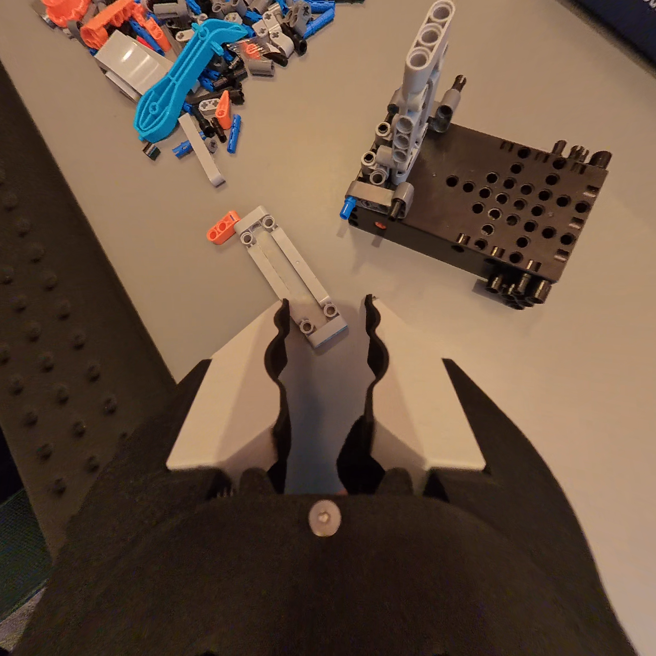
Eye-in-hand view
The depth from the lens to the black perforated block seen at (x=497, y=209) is 12.9 cm.
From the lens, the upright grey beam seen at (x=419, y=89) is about 8.7 cm away.
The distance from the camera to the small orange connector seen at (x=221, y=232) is 16.8 cm.
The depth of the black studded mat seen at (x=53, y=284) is 16.6 cm.
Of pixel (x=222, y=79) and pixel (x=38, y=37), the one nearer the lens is pixel (x=222, y=79).
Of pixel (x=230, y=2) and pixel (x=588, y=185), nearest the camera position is pixel (x=588, y=185).
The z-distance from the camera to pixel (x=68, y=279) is 16.7 cm.
